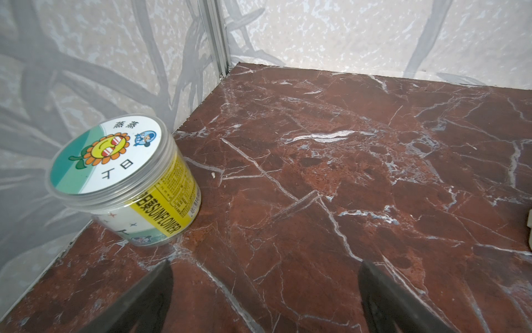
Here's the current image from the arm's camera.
- camera to the round tin at (119, 175) distance pls
- Somewhere near 12.4 centimeters.
- Report the horizontal and vertical correction that brings the gripper in line with the round tin at (119, 175).
- Adjust 9.7 centimeters to the left and 2.7 centimeters up.
